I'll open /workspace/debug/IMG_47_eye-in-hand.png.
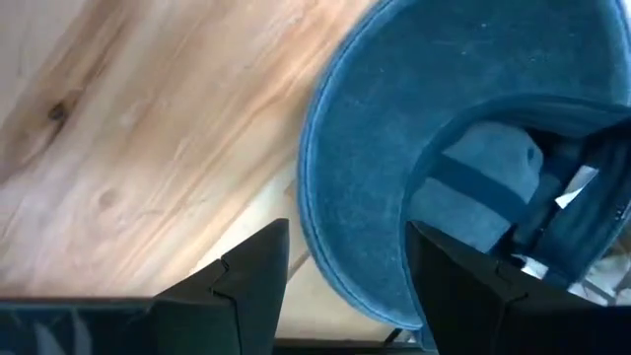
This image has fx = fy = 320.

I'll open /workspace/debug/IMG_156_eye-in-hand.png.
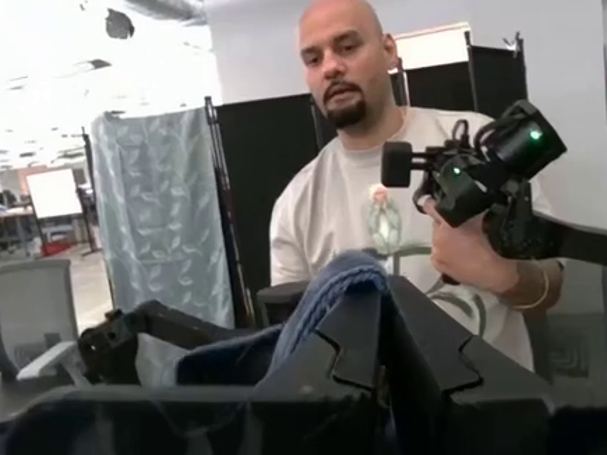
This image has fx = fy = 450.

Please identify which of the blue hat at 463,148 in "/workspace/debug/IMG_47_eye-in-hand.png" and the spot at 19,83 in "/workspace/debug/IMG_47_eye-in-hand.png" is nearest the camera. spot at 19,83 in "/workspace/debug/IMG_47_eye-in-hand.png"
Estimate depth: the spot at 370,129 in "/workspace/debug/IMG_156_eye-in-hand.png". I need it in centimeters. 75.2
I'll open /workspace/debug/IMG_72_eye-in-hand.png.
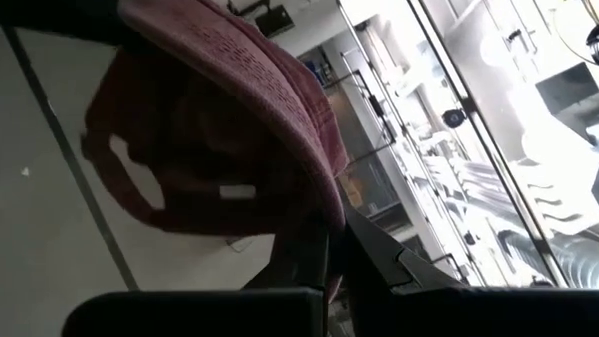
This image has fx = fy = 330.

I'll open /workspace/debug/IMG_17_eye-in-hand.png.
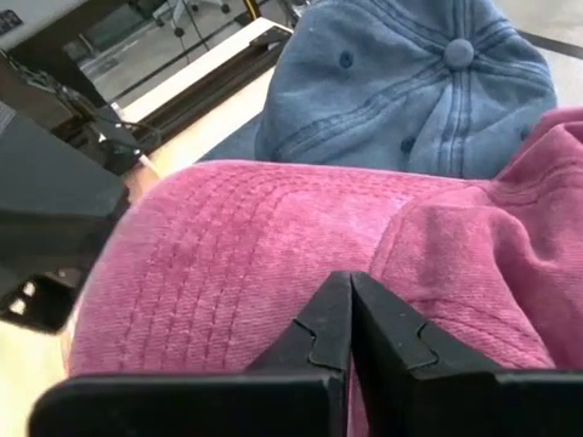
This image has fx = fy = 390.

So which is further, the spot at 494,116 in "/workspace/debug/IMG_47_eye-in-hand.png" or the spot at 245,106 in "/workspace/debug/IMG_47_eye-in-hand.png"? spot at 494,116 in "/workspace/debug/IMG_47_eye-in-hand.png"
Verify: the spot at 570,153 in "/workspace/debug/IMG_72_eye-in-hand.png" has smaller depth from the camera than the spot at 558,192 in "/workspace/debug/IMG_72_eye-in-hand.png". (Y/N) Y
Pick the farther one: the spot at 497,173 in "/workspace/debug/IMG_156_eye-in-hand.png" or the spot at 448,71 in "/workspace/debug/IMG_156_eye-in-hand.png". spot at 448,71 in "/workspace/debug/IMG_156_eye-in-hand.png"
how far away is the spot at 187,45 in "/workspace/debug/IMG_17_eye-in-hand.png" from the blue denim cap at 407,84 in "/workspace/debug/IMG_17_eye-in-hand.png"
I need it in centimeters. 307.1
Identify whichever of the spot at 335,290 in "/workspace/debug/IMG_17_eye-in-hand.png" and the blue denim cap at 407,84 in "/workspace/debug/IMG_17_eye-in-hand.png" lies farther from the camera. blue denim cap at 407,84 in "/workspace/debug/IMG_17_eye-in-hand.png"
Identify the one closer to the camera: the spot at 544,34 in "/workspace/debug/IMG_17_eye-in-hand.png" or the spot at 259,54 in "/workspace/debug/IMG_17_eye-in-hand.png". spot at 259,54 in "/workspace/debug/IMG_17_eye-in-hand.png"
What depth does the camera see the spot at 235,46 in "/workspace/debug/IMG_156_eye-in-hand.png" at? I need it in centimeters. 367.7
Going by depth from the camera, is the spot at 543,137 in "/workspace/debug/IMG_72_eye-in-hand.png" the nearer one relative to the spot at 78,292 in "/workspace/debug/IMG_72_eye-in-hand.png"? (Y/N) N
